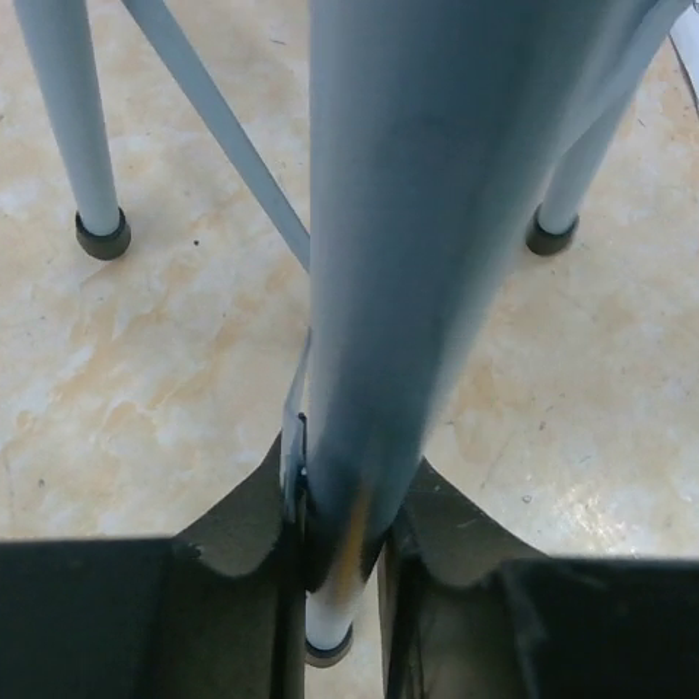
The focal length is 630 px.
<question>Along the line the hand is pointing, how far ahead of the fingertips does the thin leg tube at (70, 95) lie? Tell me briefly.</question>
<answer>93 millimetres more.</answer>
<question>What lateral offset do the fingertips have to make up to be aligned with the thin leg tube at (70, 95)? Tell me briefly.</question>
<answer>82 millimetres left.</answer>
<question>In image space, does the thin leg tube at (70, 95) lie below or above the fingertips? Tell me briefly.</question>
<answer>The thin leg tube at (70, 95) appears above the fingertips in the 2D image.</answer>
